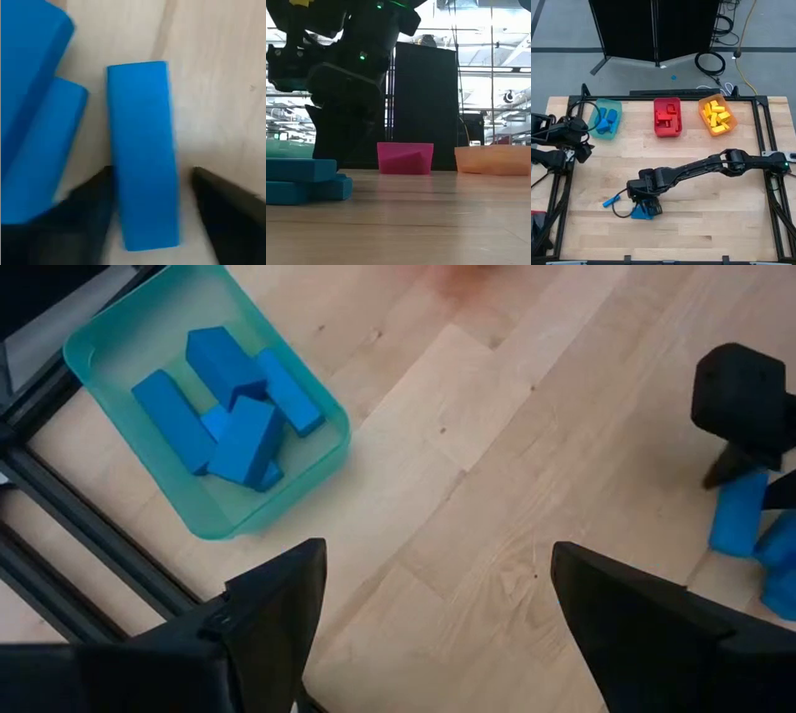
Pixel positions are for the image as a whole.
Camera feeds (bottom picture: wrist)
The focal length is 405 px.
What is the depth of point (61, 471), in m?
0.33
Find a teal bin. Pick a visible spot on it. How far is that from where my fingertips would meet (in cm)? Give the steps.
Where the fingertips would meet: at (438, 562), depth ≈ 11.0 cm
Teal bin: at (101, 346), depth ≈ 31.9 cm
Ahead = object depth - fingertip depth = 31.9 - 11.0 = 20.9 cm
Right of the fingertips ≈ -25.0 cm
Down from the fingertips ≈ -13.6 cm
Straight-line distance = sqrt(ahead^2 + right^2 + down^2) = sqrt(20.9^2 + (-25.0)^2 + (-13.6)^2) = 35.3 cm
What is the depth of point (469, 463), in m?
0.33
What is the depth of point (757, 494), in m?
0.31
